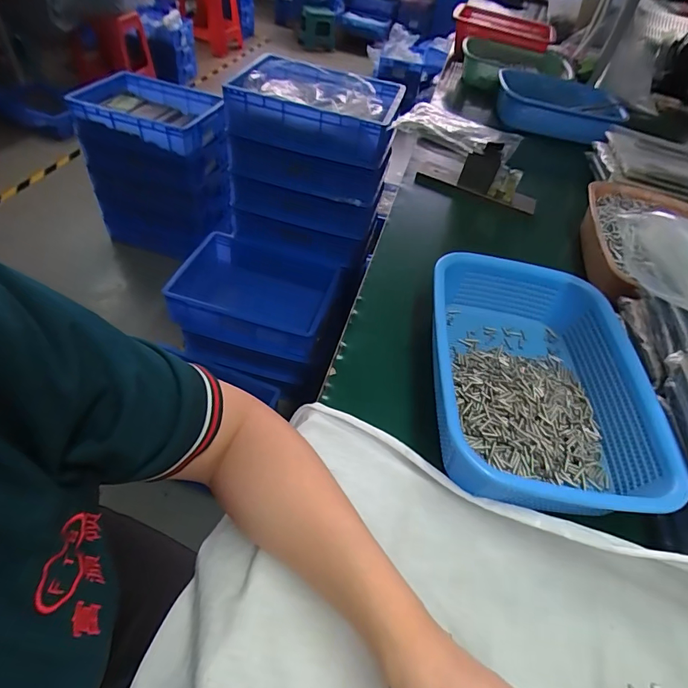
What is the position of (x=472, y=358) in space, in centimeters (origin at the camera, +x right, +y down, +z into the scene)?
(14.6, 1.6, 48.4)

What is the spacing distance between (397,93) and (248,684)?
123.3cm

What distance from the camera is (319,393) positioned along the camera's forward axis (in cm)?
42.7

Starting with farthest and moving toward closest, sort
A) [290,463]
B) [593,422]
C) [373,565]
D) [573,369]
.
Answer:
[573,369], [593,422], [290,463], [373,565]

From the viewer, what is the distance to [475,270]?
1.668ft

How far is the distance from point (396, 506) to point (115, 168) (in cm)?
150.6

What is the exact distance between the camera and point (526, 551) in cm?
35.0

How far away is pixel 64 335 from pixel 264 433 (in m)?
0.164

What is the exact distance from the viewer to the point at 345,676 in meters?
0.283

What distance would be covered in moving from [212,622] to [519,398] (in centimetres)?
32.7

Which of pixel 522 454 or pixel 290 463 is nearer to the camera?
pixel 290 463

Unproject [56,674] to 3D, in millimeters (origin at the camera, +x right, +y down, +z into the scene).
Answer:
(-145, 167, 216)

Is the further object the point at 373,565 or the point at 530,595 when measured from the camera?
the point at 530,595

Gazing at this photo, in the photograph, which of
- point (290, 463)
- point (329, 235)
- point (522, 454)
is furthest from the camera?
point (329, 235)

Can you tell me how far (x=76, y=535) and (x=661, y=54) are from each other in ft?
5.704

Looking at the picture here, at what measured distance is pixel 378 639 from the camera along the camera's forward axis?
239 millimetres

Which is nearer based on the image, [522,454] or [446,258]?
[522,454]

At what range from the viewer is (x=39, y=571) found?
210mm

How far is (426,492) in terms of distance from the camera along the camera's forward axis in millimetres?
369

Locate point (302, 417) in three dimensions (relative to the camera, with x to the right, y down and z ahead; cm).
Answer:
(-4.0, 7.1, 41.2)

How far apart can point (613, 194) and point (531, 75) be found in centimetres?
54.8

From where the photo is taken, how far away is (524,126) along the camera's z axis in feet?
3.289

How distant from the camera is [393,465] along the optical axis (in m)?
0.382
